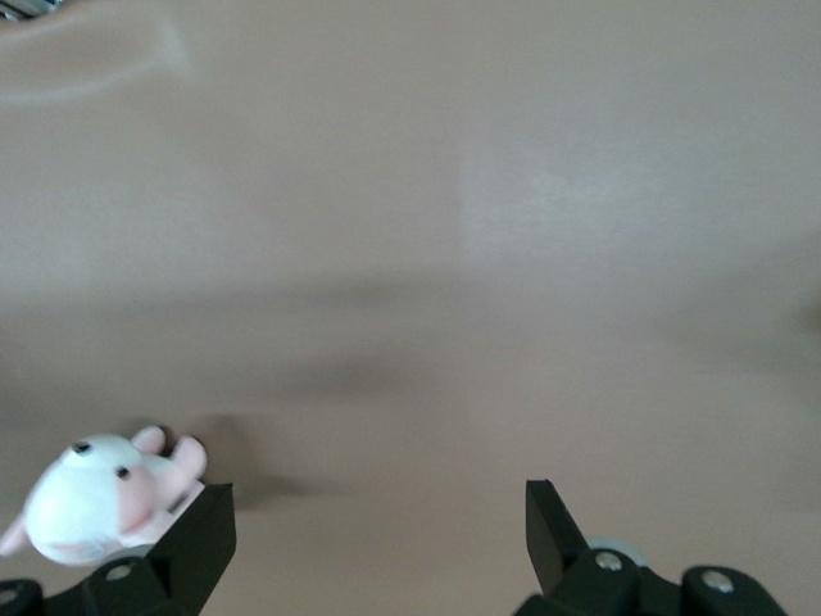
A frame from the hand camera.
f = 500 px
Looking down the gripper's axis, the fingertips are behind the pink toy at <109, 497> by 27.1 centimetres.
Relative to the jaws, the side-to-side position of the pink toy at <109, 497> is 26.3 centimetres left.
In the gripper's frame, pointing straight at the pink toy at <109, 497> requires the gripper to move down.
